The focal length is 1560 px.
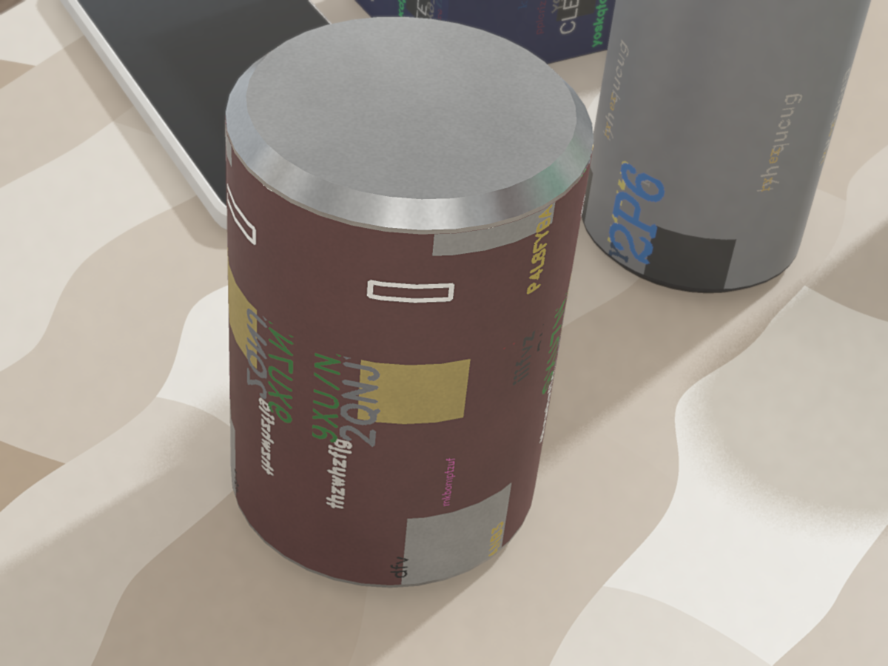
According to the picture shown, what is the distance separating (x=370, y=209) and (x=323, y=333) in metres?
0.032

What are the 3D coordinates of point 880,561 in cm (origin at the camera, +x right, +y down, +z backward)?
(10.5, 5.5, -37.6)

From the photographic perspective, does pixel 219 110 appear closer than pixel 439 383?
No

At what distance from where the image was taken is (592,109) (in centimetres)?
51.8

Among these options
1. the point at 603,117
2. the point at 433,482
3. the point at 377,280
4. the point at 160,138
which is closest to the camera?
the point at 377,280

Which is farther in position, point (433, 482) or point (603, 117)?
point (603, 117)

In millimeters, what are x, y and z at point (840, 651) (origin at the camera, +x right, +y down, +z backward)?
(90, 72, -355)

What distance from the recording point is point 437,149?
0.299 m

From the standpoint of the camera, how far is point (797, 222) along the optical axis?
1.446ft

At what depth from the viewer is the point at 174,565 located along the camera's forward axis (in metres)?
0.358

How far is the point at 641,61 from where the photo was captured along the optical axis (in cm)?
41.0

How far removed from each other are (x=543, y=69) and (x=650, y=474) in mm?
117

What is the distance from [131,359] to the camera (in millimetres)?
409

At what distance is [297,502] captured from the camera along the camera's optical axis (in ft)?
1.122

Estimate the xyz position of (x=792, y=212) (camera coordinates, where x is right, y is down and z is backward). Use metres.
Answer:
(0.097, -0.034, -0.435)

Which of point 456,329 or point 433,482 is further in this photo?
point 433,482

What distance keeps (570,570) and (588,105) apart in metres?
0.203

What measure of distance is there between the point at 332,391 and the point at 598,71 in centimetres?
25.4

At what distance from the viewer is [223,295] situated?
431 millimetres

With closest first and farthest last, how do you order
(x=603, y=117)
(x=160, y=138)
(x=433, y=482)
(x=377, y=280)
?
(x=377, y=280)
(x=433, y=482)
(x=603, y=117)
(x=160, y=138)

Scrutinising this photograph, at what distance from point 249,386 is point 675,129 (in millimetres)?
145

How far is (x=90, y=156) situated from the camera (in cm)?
47.5

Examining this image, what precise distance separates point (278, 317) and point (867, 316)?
0.205 metres
